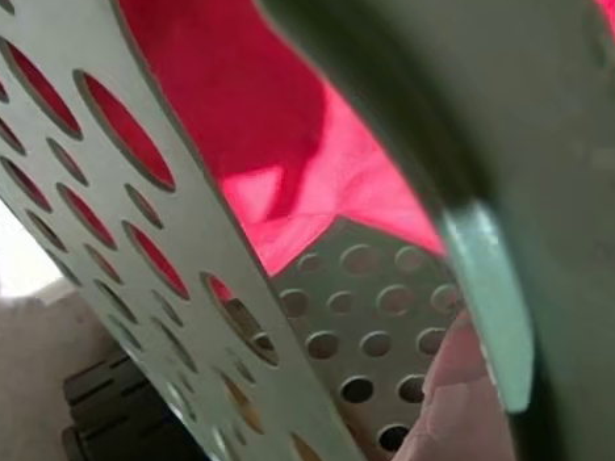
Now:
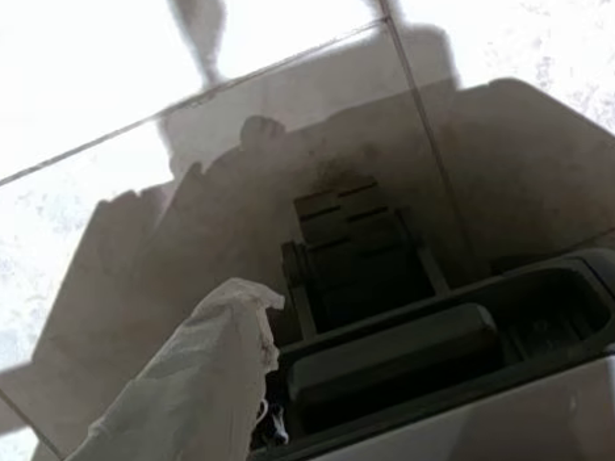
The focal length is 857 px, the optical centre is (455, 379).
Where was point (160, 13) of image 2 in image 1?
out of view
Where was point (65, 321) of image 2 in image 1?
out of view
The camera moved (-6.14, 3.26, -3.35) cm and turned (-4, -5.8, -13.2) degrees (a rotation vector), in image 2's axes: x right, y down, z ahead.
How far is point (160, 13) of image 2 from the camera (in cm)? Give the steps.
Match in image 1: out of view, so can't triangulate
Depth by eye ≈ 48.7 cm
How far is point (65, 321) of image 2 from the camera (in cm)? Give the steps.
Match in image 1: out of view, so can't triangulate
Depth by eye ≈ 56.4 cm
